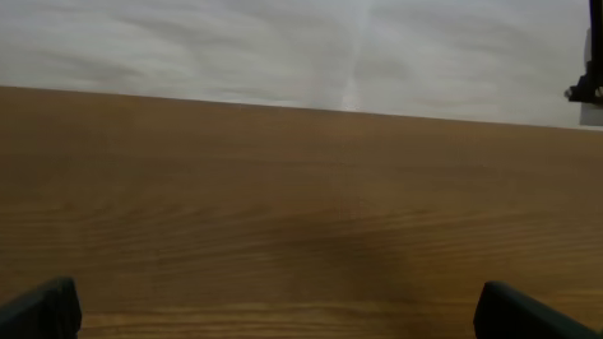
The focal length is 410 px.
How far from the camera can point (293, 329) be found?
0.999ft

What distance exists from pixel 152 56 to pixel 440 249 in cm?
44.8

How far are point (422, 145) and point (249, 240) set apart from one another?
351 mm

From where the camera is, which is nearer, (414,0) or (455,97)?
(414,0)

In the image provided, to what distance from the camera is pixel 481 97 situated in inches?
28.78

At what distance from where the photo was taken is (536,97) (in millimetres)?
755

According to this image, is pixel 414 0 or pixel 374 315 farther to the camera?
pixel 414 0

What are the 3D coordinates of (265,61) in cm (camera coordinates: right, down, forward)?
(-5.4, -16.1, 61.1)

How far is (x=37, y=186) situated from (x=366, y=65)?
0.480 m

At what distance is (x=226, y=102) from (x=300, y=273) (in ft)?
1.166

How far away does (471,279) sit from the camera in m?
0.391

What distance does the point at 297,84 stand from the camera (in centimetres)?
64.2

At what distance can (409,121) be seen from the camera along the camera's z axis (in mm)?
696

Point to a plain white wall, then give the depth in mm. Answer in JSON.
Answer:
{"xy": [194, 0], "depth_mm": 542}

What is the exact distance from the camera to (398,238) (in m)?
0.423

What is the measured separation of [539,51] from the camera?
703 millimetres

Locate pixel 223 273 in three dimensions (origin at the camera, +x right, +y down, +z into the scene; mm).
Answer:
(-64, 85, 337)

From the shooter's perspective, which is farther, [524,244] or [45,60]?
[45,60]
